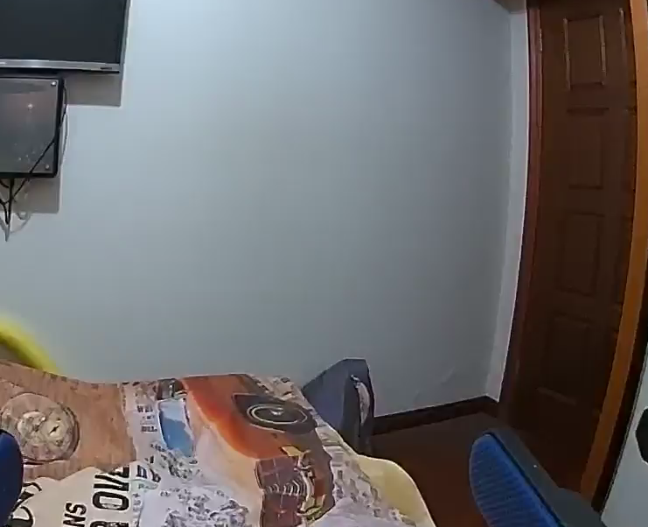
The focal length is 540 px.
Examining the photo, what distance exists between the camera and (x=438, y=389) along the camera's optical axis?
2.283 meters

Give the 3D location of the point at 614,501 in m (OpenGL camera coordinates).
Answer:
(0.801, -0.613, -1.189)

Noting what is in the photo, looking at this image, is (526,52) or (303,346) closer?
(303,346)

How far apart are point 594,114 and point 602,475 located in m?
1.387

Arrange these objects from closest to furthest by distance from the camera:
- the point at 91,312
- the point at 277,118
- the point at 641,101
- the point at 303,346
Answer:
1. the point at 641,101
2. the point at 91,312
3. the point at 277,118
4. the point at 303,346

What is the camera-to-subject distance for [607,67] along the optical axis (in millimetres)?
1840

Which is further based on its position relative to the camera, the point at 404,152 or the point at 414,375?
the point at 414,375

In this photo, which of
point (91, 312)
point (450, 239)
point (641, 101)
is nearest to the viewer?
point (641, 101)

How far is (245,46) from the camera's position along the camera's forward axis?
163.2 cm

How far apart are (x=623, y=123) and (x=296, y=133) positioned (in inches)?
49.64

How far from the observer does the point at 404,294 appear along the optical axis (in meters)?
2.091

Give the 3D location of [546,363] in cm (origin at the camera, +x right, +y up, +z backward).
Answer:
(95.8, -41.3, -213.5)

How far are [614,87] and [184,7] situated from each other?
1612mm

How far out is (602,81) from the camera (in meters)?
1.864

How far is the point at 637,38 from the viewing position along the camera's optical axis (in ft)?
3.628

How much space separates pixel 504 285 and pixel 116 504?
2138 millimetres

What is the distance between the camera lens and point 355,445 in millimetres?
1660

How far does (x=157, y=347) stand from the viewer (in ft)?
5.317

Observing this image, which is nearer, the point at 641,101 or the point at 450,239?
the point at 641,101

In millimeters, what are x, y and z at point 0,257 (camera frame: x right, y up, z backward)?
(-919, 22, -1341)

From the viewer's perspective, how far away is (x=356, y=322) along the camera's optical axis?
6.522 ft

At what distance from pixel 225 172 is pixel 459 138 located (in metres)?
1.021

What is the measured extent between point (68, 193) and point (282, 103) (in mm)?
746
